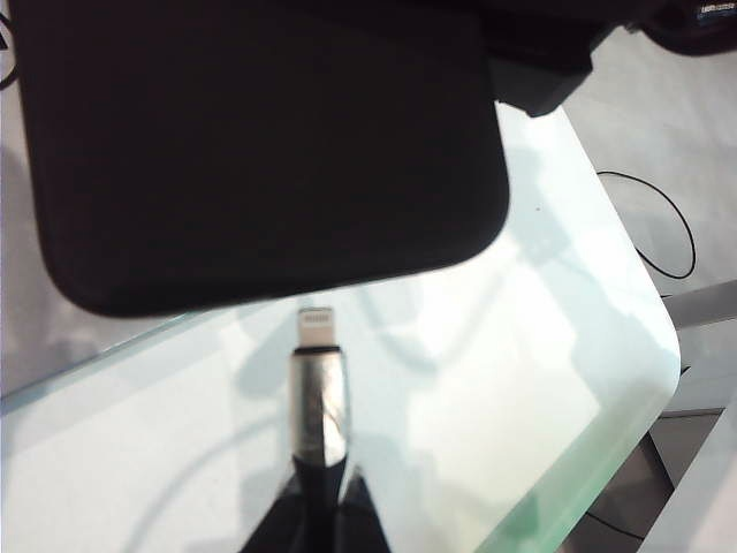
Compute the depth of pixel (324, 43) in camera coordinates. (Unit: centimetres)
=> approx. 8.6 centimeters
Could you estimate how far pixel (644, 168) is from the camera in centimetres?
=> approx. 176.9 centimeters
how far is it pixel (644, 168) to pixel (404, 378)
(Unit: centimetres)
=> approx. 179.9 centimeters
